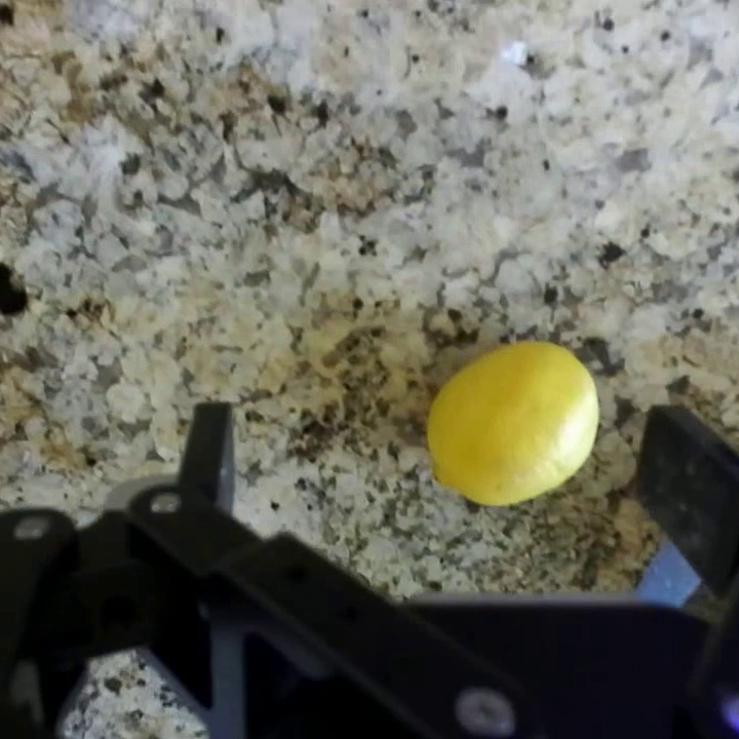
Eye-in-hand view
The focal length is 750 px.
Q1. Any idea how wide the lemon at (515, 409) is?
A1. 7 cm.

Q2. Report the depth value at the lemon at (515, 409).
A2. 27 cm.

